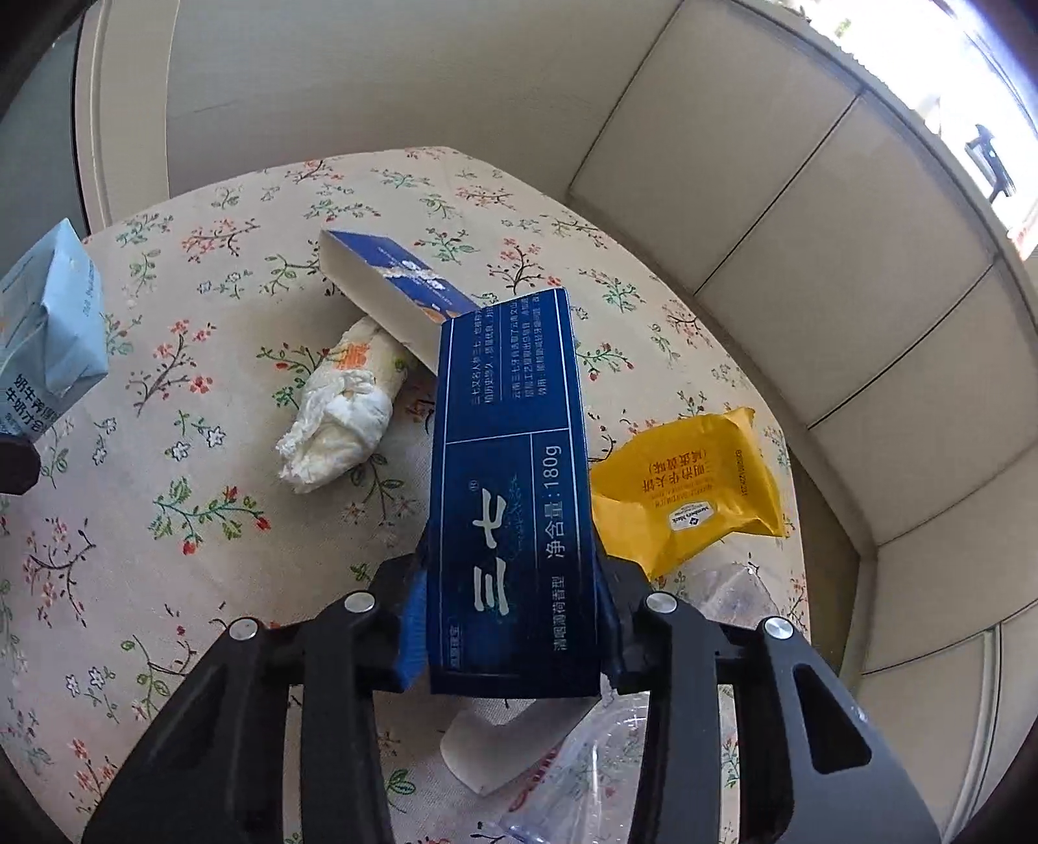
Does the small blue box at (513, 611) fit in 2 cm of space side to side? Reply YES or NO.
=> NO
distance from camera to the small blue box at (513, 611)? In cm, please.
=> 8.4 cm
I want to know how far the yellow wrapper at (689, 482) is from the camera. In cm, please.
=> 18.8 cm
